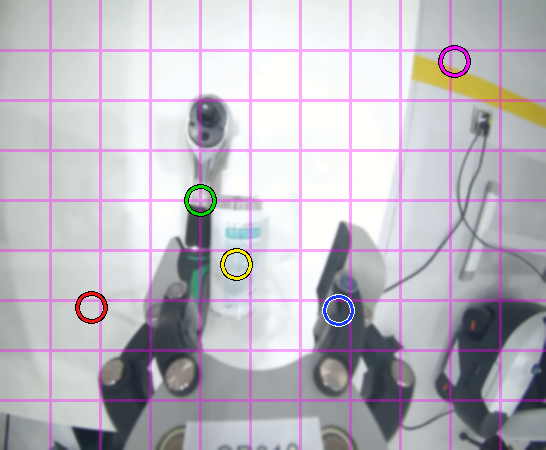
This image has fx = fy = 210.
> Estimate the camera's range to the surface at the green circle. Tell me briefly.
Around 16.0 centimetres.
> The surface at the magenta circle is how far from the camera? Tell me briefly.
Its depth is about 76.0 centimetres.
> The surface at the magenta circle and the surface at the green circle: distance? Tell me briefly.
My estimate is 125.2 centimetres.
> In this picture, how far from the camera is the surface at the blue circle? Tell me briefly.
The depth is 7.5 centimetres.
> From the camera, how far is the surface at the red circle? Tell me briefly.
Its depth is about 18.6 centimetres.
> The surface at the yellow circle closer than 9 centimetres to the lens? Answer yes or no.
No
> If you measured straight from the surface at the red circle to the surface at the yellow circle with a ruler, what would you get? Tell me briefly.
Best guess: 14.8 centimetres.
